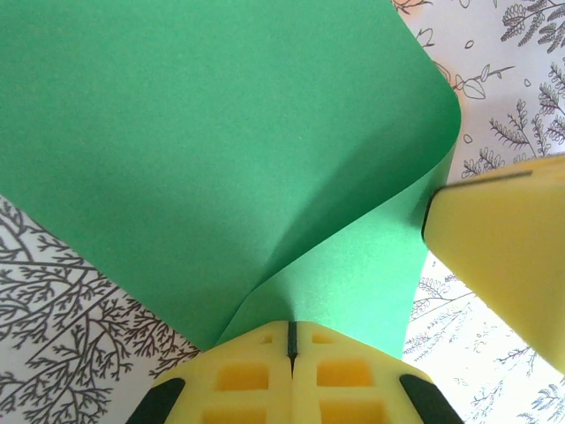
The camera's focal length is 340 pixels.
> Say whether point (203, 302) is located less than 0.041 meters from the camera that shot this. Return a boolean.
false
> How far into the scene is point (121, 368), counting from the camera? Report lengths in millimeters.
76 millimeters
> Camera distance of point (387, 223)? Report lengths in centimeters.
10 centimeters
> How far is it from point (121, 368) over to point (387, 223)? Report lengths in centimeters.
8 centimeters
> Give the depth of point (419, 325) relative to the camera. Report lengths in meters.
0.12 meters
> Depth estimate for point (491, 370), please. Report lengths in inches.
6 inches
